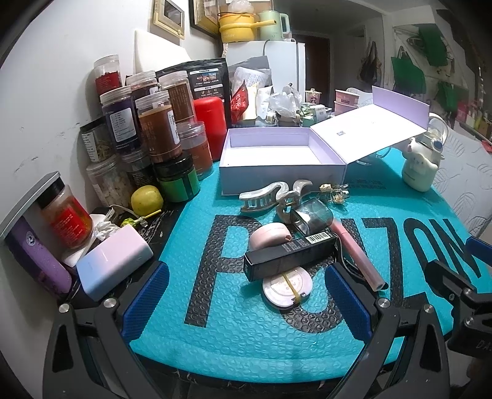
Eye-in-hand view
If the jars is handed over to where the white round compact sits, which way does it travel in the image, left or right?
Right
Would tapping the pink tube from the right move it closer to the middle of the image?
Yes
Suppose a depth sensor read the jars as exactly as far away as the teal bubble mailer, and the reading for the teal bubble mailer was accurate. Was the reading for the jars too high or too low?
Too low
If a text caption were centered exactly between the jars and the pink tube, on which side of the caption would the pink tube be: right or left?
Right
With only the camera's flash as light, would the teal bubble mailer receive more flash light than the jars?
Yes
